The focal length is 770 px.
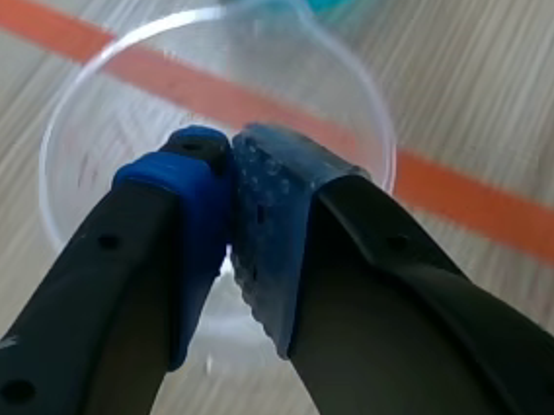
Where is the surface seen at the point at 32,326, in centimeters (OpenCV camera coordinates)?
(-2.2, 1.1, 6.7)

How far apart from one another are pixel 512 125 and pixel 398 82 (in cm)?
4.5

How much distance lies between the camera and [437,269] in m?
0.081

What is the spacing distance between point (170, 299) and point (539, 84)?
0.810ft

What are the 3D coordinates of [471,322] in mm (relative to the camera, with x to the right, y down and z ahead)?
(17, 10, 72)

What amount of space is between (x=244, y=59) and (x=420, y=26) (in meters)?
0.074

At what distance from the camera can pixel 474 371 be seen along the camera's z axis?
68mm

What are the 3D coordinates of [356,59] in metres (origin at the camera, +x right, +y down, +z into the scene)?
(0.032, -0.061, 0.317)

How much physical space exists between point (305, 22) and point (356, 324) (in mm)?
255

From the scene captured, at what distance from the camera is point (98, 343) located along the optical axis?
66 mm

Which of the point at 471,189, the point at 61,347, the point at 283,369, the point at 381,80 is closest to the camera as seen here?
the point at 61,347

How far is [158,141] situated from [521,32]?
0.500 ft

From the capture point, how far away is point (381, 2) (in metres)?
0.329

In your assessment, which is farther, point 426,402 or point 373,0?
point 373,0

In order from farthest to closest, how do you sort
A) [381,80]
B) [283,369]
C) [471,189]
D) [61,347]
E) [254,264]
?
[381,80] → [471,189] → [283,369] → [254,264] → [61,347]

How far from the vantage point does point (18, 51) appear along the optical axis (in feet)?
1.079

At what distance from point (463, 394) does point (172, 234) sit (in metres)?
0.038

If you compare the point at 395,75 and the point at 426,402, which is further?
the point at 395,75

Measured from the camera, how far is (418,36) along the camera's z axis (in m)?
0.320

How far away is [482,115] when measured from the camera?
0.992ft

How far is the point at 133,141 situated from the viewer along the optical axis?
0.306 m

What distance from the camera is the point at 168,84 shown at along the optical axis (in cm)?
31.6
